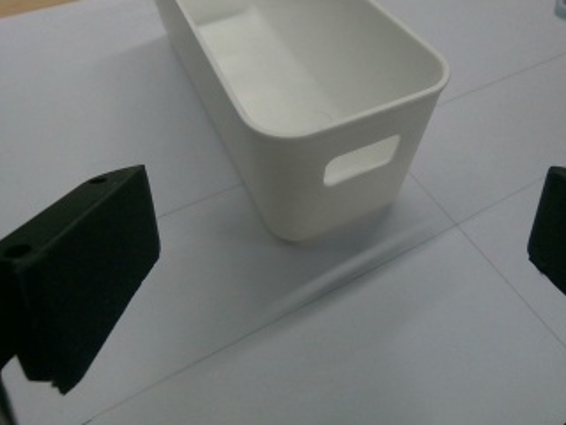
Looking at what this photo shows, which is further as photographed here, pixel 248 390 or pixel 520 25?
pixel 520 25

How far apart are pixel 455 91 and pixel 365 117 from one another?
190mm

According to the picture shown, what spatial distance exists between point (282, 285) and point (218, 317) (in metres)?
0.037

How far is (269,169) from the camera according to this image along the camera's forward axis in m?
0.169

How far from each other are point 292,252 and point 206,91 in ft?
0.363

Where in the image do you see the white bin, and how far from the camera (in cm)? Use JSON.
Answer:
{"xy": [324, 98], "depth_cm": 29.5}

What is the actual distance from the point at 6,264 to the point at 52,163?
0.835ft

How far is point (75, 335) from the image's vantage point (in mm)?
66

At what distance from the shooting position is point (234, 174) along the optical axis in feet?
0.862

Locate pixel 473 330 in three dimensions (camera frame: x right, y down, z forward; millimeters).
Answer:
(99, 62, 192)

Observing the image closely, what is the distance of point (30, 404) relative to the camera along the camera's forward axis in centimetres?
18.9

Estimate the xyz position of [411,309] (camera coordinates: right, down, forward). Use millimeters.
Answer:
(69, 52, 201)

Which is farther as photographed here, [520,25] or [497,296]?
[520,25]

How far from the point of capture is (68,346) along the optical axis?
0.211ft

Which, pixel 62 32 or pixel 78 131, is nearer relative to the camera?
pixel 78 131

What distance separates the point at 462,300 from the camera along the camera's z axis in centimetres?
20.1

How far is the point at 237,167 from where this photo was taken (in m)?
0.251

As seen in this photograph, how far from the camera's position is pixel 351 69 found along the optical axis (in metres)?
0.252
